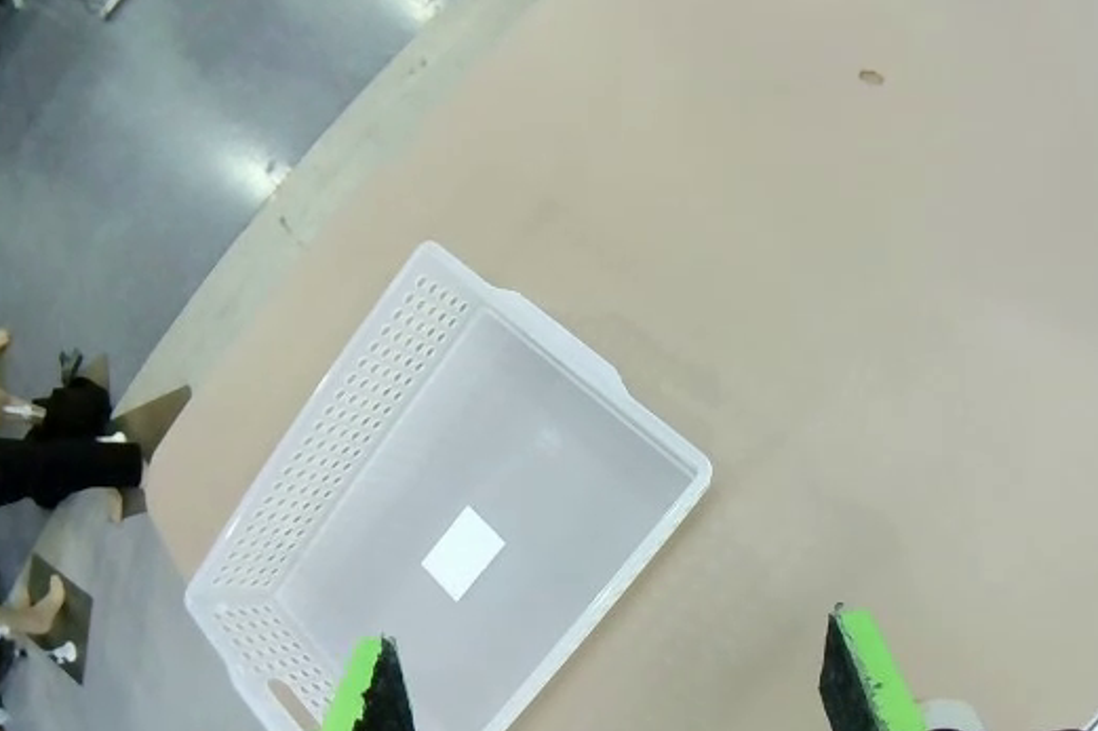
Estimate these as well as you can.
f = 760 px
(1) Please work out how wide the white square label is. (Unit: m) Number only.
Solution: 0.04
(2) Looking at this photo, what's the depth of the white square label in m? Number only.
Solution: 0.47
